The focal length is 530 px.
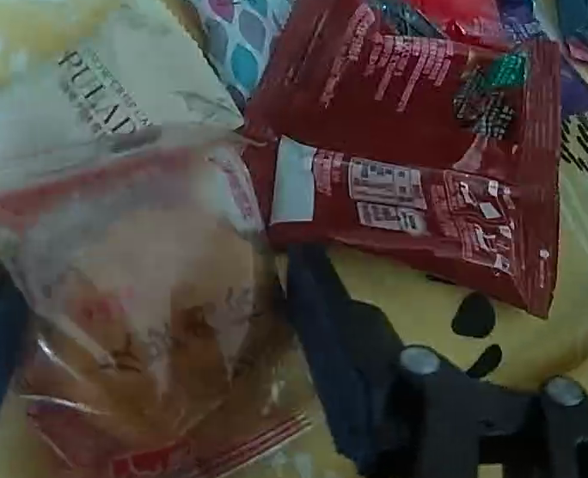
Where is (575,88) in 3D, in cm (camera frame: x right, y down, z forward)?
(12.7, -5.6, 20.1)

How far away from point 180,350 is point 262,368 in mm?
23

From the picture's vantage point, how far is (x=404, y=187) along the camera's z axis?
145 mm

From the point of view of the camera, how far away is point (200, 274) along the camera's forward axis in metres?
0.11

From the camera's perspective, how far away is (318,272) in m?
0.11

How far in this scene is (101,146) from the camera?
4.70 inches

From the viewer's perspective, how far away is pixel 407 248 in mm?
139

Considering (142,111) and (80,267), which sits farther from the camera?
(142,111)

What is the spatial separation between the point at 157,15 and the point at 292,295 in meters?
0.09

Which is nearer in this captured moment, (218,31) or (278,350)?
(278,350)

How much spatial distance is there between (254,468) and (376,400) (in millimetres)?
54

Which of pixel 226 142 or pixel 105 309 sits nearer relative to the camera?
pixel 105 309

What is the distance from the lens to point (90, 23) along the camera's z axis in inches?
5.49

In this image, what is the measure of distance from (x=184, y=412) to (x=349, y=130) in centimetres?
8.7

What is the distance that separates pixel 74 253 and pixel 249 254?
0.04m

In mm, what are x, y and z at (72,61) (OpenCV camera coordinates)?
(-57, -46, 122)

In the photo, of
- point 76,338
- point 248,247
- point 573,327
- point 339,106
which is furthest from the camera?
point 573,327

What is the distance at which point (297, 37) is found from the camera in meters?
0.15

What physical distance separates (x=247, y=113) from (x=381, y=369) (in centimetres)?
8.6

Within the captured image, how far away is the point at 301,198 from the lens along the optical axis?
13.7cm

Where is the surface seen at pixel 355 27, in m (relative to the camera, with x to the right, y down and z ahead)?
(0.020, -0.061, 0.146)

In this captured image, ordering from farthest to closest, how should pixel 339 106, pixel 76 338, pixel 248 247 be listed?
1. pixel 339 106
2. pixel 248 247
3. pixel 76 338

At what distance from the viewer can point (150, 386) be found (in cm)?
10.4
